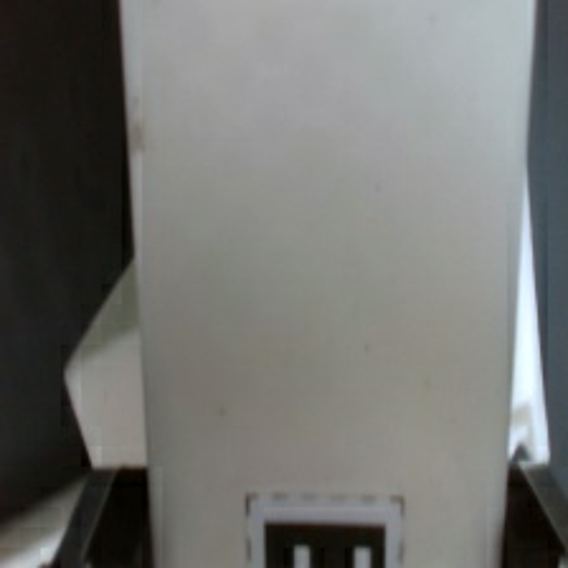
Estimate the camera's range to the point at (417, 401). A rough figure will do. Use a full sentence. The camera is separated from the point at (417, 401) by 3 inches.
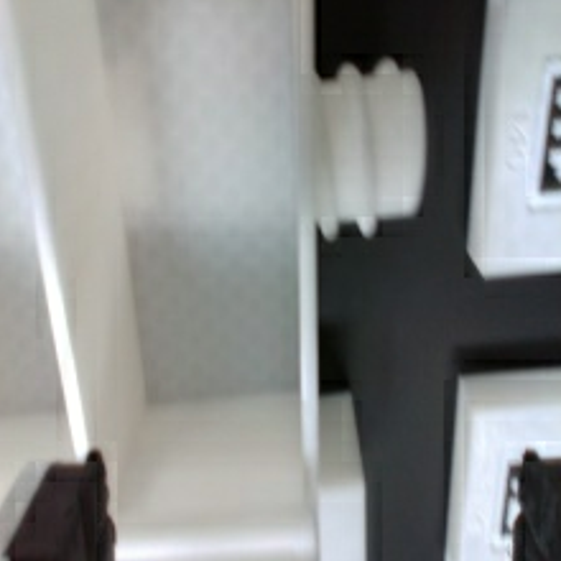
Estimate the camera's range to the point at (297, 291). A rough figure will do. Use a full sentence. The camera is separated from the point at (297, 291) by 6 inches.
